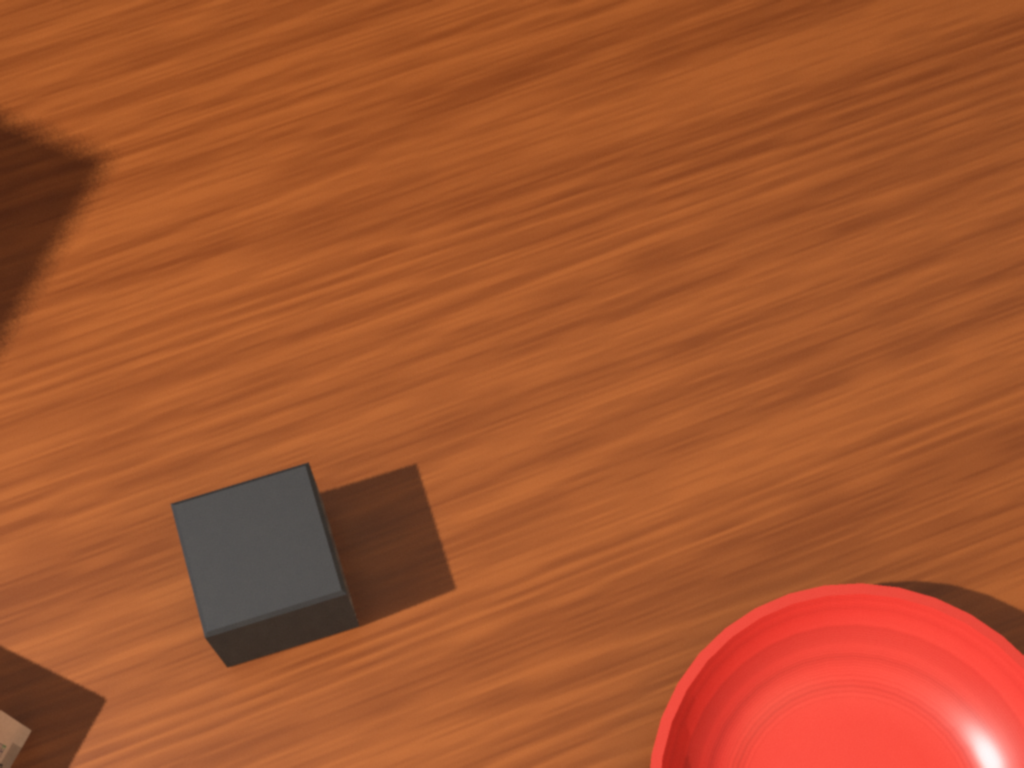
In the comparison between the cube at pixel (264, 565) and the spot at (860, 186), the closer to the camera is the cube at pixel (264, 565).
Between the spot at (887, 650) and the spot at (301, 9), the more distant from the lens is the spot at (301, 9).
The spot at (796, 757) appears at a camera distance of 479 mm.
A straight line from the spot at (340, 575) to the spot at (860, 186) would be 217 mm long.
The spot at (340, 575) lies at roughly 463 mm from the camera.
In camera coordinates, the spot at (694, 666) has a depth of 467 mm.
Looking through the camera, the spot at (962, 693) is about 479 mm away.
